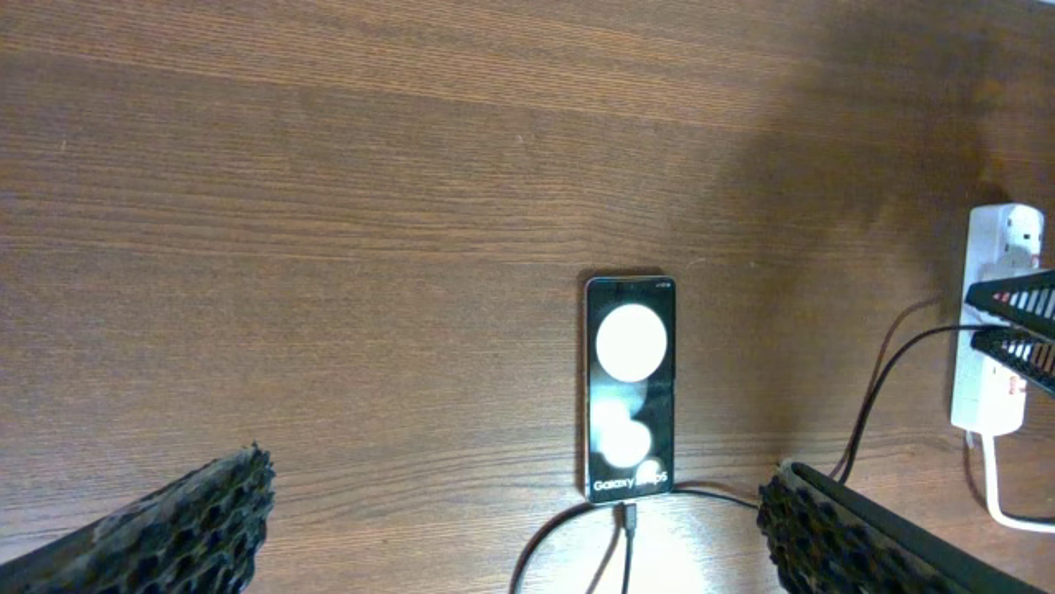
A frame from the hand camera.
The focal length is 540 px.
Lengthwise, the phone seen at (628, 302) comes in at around 16 cm.
